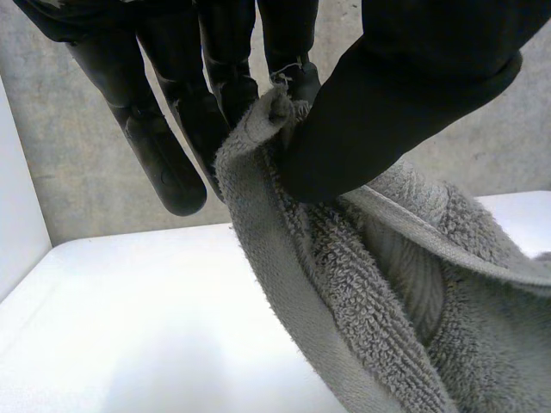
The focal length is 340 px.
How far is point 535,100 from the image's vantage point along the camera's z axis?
31.52 inches

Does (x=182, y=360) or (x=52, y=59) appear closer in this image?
(x=182, y=360)

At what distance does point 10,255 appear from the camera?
21.49 inches

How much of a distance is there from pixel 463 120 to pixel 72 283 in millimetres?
867

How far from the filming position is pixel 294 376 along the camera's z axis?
0.353m

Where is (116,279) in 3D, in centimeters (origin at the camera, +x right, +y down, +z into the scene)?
(-26.0, 11.4, 54.8)

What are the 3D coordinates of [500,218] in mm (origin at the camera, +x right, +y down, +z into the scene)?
(484, 21, 723)

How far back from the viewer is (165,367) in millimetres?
371

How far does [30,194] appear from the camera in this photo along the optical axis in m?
0.628

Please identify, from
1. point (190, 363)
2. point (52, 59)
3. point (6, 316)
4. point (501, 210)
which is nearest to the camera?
point (190, 363)

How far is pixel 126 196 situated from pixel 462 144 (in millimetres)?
773

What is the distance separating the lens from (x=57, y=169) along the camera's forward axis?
2.139ft

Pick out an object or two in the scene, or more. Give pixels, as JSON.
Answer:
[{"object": "towel", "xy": [362, 301]}]

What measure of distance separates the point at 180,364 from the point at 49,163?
19.73 inches

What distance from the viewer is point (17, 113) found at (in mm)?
607

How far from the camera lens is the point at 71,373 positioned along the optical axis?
0.366 meters

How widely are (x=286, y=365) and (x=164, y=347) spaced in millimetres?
148

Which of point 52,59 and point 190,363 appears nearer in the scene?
point 190,363
